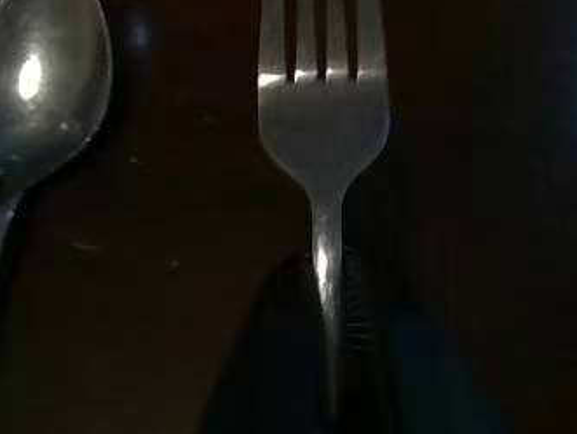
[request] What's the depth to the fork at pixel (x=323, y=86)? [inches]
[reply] 4.9 in.
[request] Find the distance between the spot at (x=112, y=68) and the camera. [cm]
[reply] 16.2 cm.
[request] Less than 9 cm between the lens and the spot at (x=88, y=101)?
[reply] Nope.
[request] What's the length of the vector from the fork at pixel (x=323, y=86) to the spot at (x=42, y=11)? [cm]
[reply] 8.0 cm.
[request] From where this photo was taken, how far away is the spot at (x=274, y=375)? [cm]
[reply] 8.0 cm.
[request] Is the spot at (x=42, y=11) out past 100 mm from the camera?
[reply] Yep.
